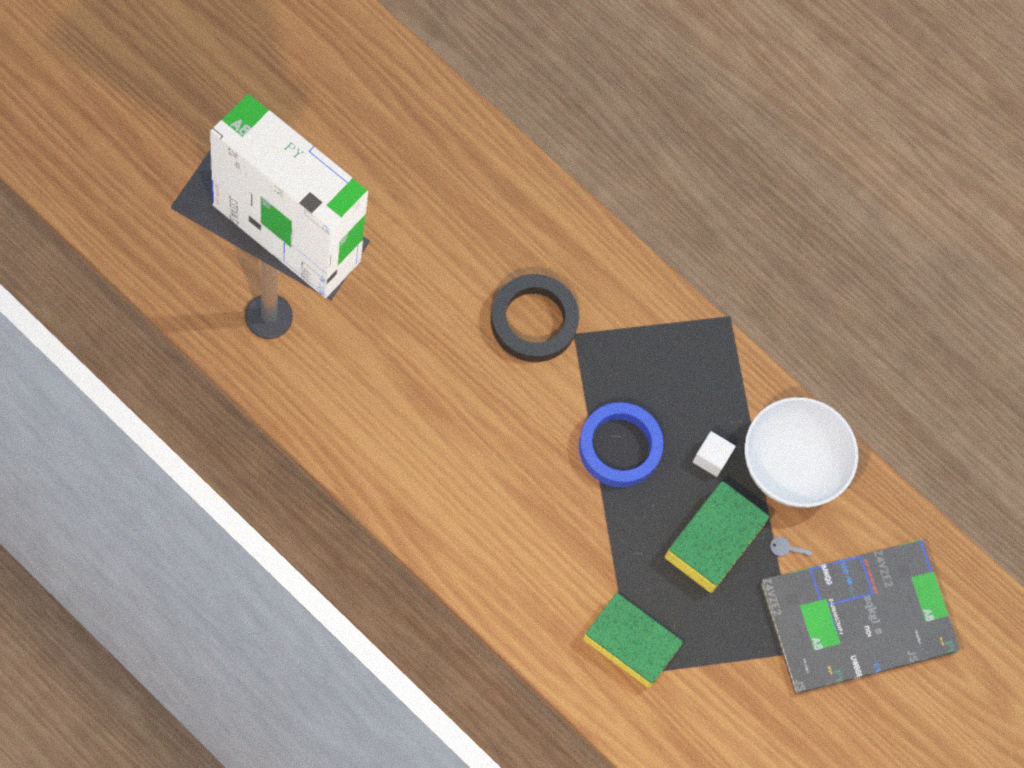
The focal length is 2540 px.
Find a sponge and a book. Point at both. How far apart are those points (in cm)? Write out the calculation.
Sponge: at (716, 536), depth ≈ 314.2 cm
Book: at (859, 616), depth ≈ 315.4 cm
Offset across the image ≈ 20.4 cm
Depth offset = 315.4 - 314.2 = 1.2 cm
Straight-line distance = √(offset across the image² + depth offset²) = √(20.4² + 1.2²) = 20.4 cm
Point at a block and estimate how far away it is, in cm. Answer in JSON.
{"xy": [713, 454], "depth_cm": 318.2}
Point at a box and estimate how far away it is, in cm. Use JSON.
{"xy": [287, 195], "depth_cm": 273.4}
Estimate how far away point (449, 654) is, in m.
3.945
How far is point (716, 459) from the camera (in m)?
3.180
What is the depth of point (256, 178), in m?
2.761
